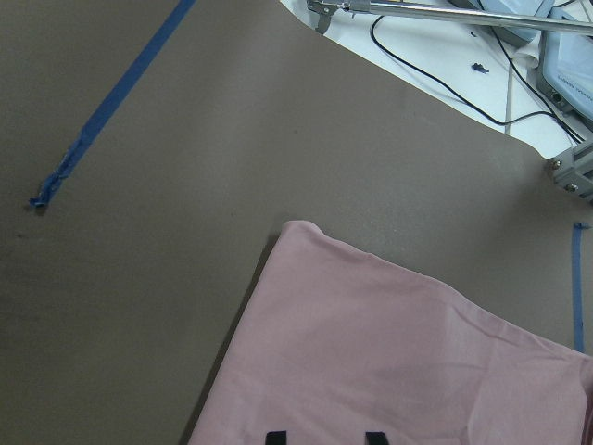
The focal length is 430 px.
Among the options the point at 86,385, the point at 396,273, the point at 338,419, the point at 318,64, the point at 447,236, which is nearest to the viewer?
the point at 86,385

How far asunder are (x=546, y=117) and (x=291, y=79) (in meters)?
0.492

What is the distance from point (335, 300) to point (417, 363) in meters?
0.069

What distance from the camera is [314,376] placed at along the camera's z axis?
26.0 cm

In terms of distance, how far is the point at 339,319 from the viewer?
11.10 inches

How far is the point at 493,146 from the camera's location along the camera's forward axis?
41.1 centimetres

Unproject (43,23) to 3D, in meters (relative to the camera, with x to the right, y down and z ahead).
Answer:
(-0.174, -0.138, 0.294)

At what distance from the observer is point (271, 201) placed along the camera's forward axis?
0.301m

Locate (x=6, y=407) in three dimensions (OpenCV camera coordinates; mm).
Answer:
(-138, 87, 203)

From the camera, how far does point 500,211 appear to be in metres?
0.379

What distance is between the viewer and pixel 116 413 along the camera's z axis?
21.8cm

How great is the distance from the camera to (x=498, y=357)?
31.4 centimetres

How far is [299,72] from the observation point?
1.184ft

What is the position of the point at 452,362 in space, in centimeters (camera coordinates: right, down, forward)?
(10.8, 9.5, 29.8)

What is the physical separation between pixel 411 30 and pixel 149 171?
505 mm

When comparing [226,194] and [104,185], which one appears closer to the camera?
[104,185]

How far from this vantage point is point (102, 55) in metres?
0.300

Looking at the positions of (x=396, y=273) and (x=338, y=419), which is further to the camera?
(x=396, y=273)

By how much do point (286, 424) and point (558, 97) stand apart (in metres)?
0.666

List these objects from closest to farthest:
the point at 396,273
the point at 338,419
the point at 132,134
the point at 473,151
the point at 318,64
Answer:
the point at 338,419, the point at 132,134, the point at 396,273, the point at 318,64, the point at 473,151

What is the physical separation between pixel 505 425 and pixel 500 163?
229mm

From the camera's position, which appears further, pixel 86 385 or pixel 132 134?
pixel 132 134

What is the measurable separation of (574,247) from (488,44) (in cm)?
42.8
